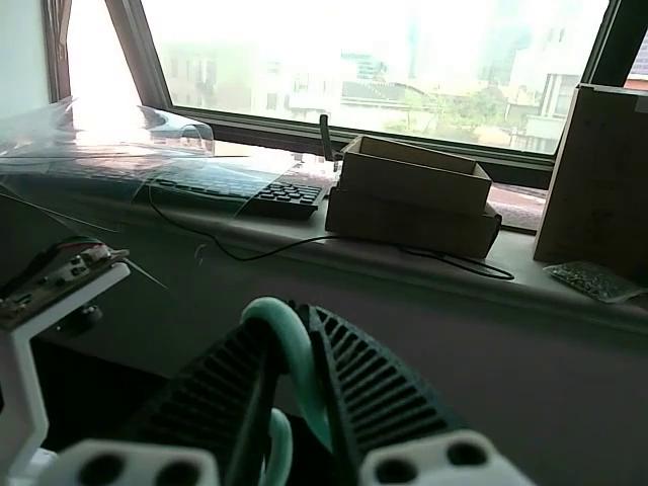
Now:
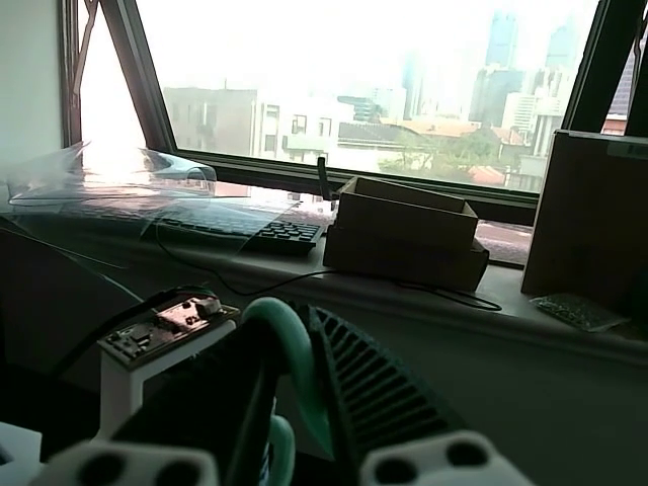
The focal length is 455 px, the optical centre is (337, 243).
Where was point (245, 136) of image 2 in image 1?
[246, 93]
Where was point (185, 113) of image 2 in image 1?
[180, 69]
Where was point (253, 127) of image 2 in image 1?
[254, 84]
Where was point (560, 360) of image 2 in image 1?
[573, 331]
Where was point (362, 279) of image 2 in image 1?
[367, 245]
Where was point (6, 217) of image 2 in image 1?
out of view
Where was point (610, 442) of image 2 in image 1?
[621, 415]
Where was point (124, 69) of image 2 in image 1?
[114, 21]
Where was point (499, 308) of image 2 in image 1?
[511, 276]
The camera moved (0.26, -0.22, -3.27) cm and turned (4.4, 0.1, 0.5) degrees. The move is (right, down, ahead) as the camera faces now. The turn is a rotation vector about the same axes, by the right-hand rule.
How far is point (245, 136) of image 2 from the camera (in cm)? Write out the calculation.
Match in image 1: (246, 93)
Lens distortion: small
Corrected for the turn = (246, 93) rotated by (-4.4, -0.1, -0.5) degrees = (246, 132)
Shift in y = 132 - 136 = -4 px, too small to triangulate
Estimated depth ≈ 112.5 cm
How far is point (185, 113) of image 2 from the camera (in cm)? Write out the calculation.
Match in image 1: (180, 69)
Lens distortion: small
Corrected for the turn = (180, 69) rotated by (-4.4, -0.1, -0.5) degrees = (182, 109)
Shift in y = 109 - 113 = -4 px, too small to triangulate
Estimated depth ≈ 115.1 cm
